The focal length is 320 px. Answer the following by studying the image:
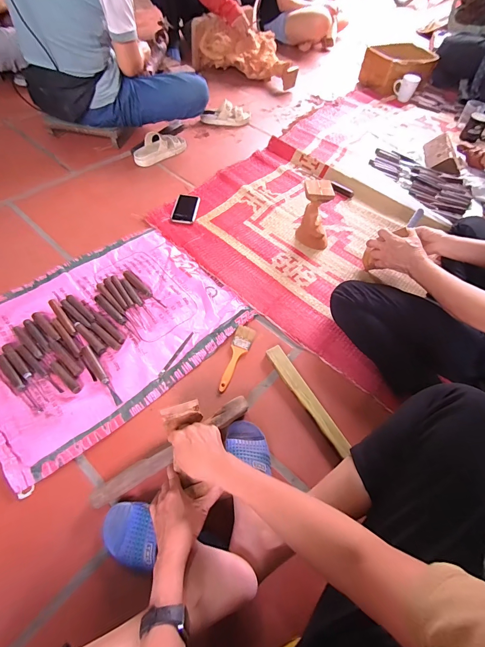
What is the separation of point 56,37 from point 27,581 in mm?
1399

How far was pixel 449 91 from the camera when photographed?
171.0 cm

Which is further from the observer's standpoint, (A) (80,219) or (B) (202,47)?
(B) (202,47)

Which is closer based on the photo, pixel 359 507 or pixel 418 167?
pixel 359 507

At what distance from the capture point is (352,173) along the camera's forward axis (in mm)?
1289

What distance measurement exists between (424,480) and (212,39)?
83.33 inches

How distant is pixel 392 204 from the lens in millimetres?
1140

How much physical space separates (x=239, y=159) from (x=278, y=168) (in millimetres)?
162

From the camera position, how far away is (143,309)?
842mm

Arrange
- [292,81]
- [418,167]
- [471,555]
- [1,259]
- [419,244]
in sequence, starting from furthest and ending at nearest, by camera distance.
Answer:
[292,81] > [418,167] > [1,259] > [419,244] > [471,555]

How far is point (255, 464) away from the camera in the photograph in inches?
23.87

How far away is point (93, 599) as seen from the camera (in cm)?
50.6

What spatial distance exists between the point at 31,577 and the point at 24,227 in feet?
3.02

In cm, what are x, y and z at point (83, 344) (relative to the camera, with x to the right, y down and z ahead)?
(-38.1, 4.9, 77.0)

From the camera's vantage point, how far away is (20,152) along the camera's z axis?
1.21m

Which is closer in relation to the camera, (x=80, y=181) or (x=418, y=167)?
(x=80, y=181)

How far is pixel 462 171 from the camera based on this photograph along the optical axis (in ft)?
4.31

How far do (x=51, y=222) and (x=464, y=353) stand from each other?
119.0cm

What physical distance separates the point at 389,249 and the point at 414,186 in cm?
61.8

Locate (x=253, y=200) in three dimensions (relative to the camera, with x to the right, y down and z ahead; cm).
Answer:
(3.7, -43.9, 114.3)

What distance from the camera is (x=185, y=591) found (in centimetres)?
43.5

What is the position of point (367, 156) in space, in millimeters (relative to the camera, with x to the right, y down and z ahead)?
(518, -696, 1333)

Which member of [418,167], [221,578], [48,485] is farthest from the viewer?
[418,167]
